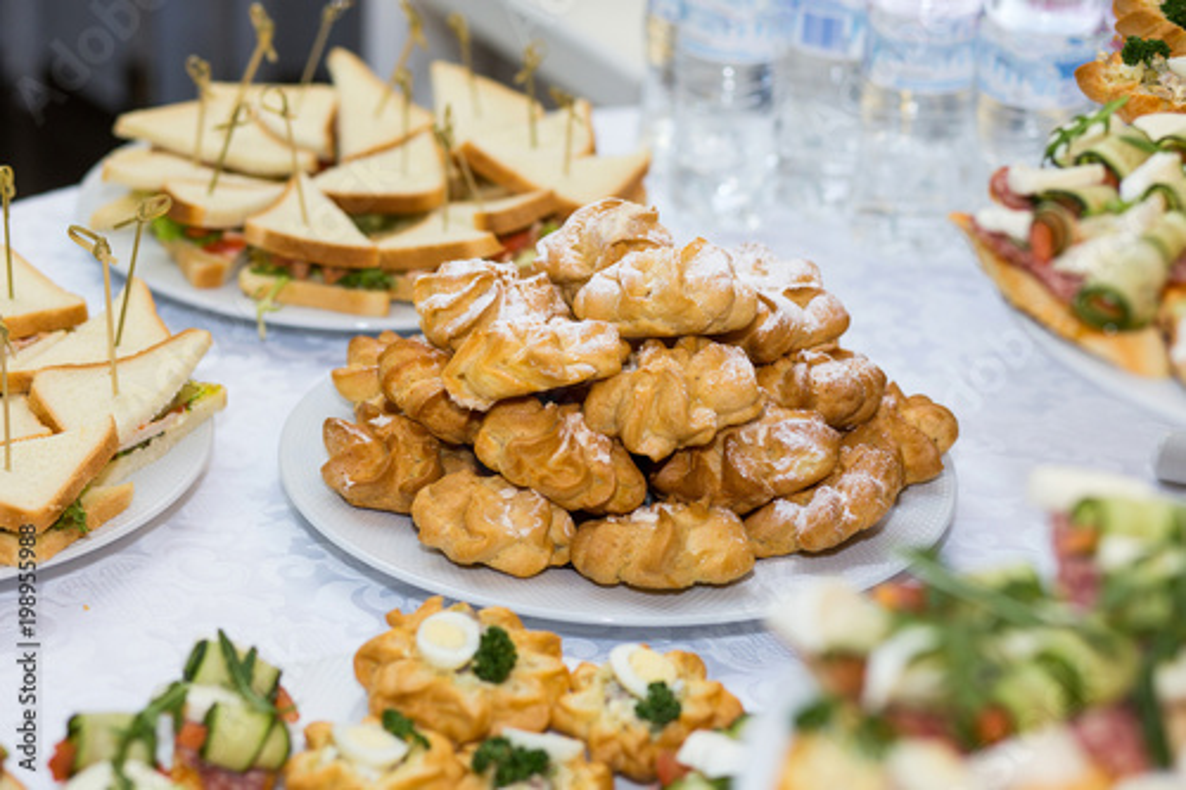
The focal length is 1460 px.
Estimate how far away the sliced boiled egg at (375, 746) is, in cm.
142.6
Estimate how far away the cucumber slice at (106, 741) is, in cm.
143.0
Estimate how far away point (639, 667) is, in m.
1.57
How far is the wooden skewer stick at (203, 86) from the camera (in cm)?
298.6
